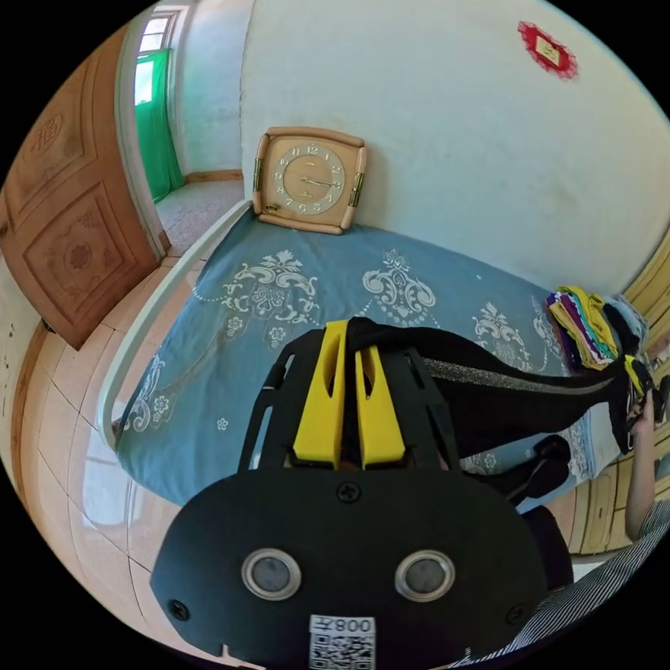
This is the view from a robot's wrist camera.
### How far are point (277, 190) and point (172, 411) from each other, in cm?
Somewhere around 73.0 cm.

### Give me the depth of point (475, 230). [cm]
Maybe 68.1 cm.

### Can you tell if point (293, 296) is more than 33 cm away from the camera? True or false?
True

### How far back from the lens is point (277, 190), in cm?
Looks like 63.7 cm.

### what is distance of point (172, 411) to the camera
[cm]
It's about 34.7 cm away.

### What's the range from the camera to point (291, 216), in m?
I'd estimate 0.695 m.

